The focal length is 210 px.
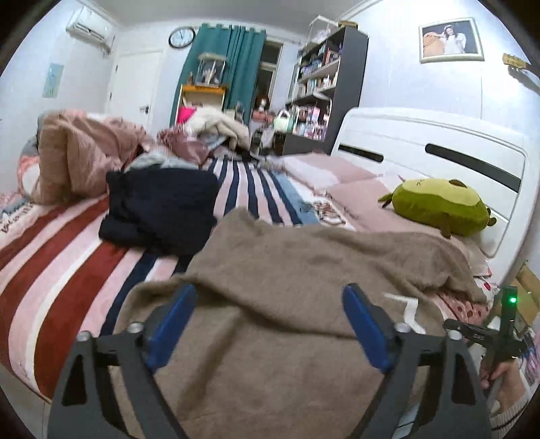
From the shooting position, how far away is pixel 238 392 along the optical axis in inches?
6.21

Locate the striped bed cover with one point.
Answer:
[57, 277]

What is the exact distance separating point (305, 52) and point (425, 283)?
294.8 cm

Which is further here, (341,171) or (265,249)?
(341,171)

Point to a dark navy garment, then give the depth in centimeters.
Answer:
(162, 206), 36.9 centimeters

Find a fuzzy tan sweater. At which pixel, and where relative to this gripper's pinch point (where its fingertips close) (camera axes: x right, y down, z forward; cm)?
(290,270), offset (3.6, 3.6, 20.2)

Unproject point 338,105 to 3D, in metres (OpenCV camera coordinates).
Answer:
(0.564, -0.996, 1.413)

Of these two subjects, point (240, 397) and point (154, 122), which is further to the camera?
point (154, 122)

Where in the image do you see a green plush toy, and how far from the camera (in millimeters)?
(442,206), 443 millimeters

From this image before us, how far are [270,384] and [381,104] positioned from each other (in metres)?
1.677

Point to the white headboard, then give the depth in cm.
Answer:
[432, 142], 68.7 cm

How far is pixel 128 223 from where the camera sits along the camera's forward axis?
341 mm

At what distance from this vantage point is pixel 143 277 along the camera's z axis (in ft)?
0.902

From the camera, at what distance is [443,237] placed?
1.395 ft

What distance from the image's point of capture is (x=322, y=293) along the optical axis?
0.314 metres

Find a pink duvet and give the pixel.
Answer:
[81,152]

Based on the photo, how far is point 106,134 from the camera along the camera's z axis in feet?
1.700

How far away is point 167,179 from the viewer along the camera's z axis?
16.19 inches

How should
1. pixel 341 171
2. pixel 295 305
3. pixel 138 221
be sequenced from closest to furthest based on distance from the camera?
pixel 295 305, pixel 138 221, pixel 341 171

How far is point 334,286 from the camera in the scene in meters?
0.337

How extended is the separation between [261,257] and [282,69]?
3.235m

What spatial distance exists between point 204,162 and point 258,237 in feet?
3.027

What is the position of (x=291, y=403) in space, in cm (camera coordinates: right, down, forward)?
(2.3, 17.8, 15.2)
